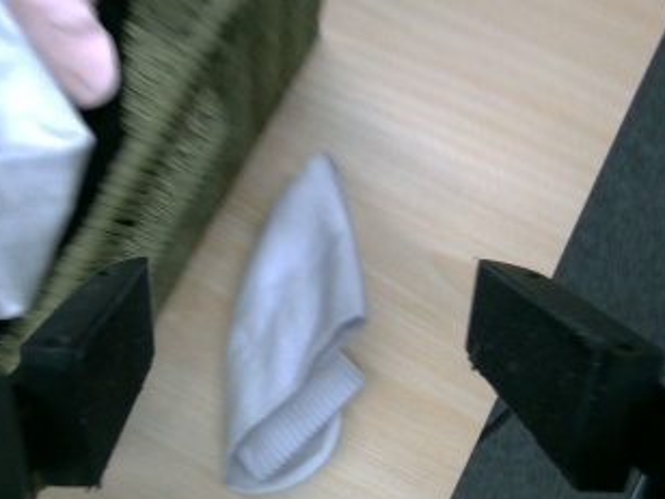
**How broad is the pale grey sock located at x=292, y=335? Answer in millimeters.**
63mm or so.

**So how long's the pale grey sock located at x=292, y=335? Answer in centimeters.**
15.8cm, roughly.

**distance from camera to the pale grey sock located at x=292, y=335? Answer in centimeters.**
The pale grey sock located at x=292, y=335 sits about 24.0cm away.

